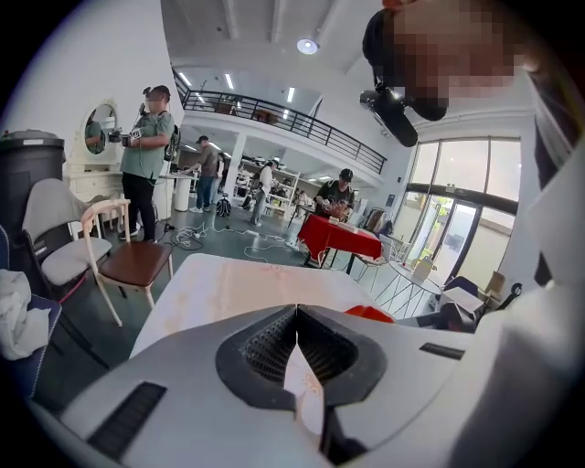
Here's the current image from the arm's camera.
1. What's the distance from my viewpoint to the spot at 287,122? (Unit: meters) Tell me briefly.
The camera sees the spot at 287,122 at a depth of 4.016 meters.
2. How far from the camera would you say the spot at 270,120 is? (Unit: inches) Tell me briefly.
From the viewpoint of this photo, the spot at 270,120 is 154.3 inches away.
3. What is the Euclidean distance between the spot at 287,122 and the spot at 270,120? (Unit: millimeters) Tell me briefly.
Between the spot at 287,122 and the spot at 270,120, the distance is 613 millimeters.
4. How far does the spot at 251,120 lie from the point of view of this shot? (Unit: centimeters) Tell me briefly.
The spot at 251,120 has a depth from the camera of 342.5 centimeters.
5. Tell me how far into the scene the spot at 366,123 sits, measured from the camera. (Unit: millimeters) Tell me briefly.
Relative to the camera, the spot at 366,123 sits at a depth of 4182 millimeters.
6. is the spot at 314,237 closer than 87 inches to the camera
Yes
